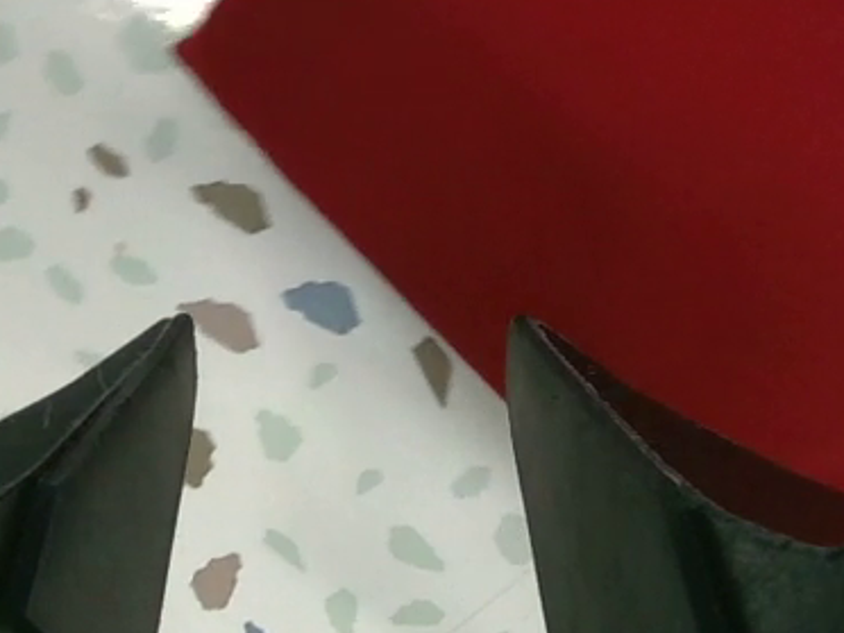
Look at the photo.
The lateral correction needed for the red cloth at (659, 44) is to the right.
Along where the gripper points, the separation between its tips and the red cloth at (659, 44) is 5.6cm.
